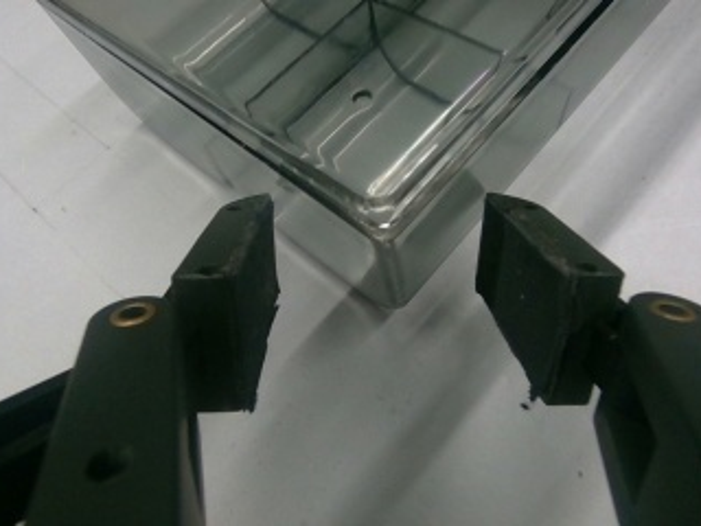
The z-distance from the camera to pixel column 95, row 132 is 16.2 centimeters.
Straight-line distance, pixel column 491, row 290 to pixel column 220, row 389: 5.2 centimeters.
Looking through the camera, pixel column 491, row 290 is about 9.1 centimeters away.
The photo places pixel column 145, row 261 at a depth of 13.5 centimeters.
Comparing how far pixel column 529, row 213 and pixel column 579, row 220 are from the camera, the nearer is pixel column 529, row 213.
